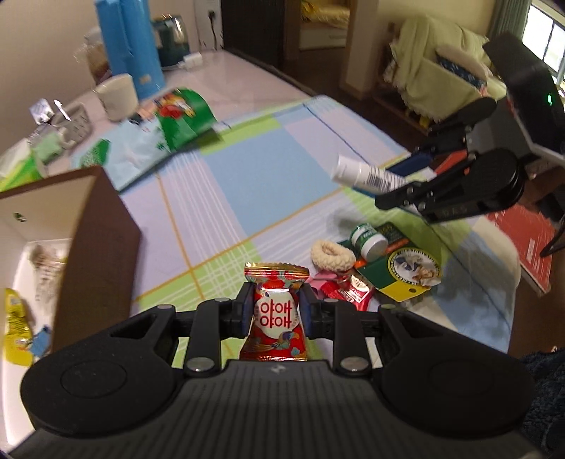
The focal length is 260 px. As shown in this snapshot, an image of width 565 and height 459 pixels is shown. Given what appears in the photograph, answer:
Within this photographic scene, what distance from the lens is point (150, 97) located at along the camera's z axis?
1.745ft

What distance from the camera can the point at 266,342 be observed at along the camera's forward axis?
0.455ft

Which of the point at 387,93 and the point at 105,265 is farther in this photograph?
the point at 387,93

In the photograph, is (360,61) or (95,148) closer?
(95,148)

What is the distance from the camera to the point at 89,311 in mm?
169

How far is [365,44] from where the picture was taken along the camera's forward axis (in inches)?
64.35

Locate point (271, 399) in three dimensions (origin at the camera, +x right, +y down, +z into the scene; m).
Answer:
(-0.001, 0.038, 0.048)

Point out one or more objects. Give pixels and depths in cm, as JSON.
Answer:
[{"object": "checked cloth", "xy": [226, 184], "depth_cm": 35.7}, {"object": "red candy packet", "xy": [276, 314], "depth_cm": 14.2}]

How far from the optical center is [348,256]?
25.8 cm

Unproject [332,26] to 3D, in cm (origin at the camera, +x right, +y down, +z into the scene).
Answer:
(70.2, -255.0, 262.6)

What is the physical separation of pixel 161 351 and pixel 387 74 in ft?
7.451

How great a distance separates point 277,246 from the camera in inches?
11.88

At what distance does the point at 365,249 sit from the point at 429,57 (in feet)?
6.562

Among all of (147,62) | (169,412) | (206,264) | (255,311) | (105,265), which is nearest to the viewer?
(169,412)

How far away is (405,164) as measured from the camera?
9.36 inches

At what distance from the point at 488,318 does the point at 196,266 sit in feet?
1.219

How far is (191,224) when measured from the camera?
1.037 feet

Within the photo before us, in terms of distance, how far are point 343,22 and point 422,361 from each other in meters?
3.846
